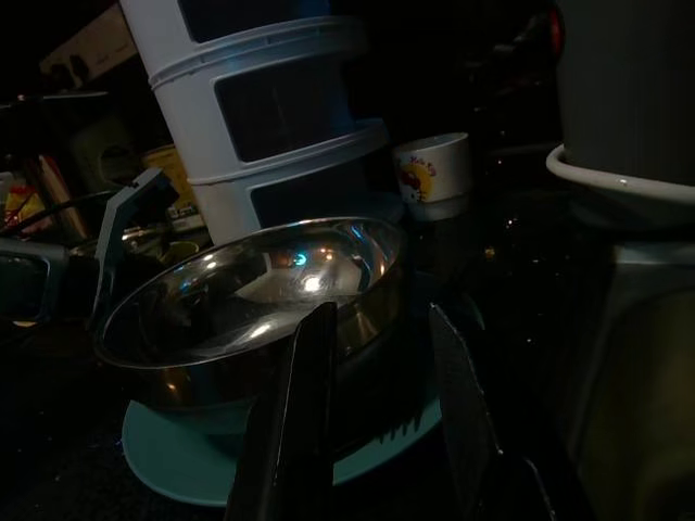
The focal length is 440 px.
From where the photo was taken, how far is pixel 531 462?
64 mm

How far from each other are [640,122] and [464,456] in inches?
13.15

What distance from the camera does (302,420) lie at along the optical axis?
70 mm

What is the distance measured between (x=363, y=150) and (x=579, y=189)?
20.3cm

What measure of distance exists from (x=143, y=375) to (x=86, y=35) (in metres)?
0.900

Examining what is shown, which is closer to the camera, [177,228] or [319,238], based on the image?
[319,238]

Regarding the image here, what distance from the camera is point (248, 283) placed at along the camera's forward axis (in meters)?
0.284

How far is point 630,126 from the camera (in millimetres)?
321

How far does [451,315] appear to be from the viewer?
0.098 metres

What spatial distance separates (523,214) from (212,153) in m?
0.317

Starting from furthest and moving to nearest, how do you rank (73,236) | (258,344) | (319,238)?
1. (73,236)
2. (319,238)
3. (258,344)

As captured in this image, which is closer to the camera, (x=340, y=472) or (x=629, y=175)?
(x=340, y=472)

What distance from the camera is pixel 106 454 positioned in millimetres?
252

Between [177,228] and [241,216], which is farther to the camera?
[177,228]

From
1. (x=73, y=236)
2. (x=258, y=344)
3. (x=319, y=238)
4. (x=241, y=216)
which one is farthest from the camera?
(x=73, y=236)

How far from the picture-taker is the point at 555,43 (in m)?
0.347

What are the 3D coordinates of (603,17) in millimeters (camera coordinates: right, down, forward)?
(182, -165, 305)

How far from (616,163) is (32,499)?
44.1 cm

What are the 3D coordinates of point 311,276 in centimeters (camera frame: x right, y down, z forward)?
(-2.1, 1.5, 27.3)

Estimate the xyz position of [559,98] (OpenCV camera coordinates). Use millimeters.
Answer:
(184, -132, 371)

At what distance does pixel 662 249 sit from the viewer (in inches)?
13.70

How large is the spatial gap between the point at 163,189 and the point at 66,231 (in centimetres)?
40.8

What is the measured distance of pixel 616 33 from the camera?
11.95 inches
